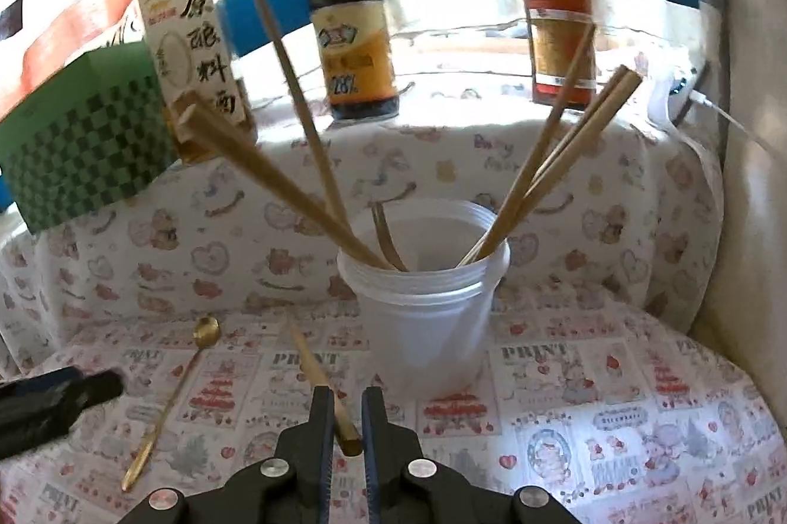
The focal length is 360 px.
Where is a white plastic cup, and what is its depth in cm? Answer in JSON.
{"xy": [424, 319], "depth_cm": 18.0}
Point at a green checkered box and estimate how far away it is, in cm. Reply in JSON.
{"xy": [88, 137], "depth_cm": 21.2}
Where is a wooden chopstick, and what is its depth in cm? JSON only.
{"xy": [502, 223], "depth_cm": 16.1}
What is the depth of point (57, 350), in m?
0.389
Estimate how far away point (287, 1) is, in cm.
22.2
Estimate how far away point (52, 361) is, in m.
0.367
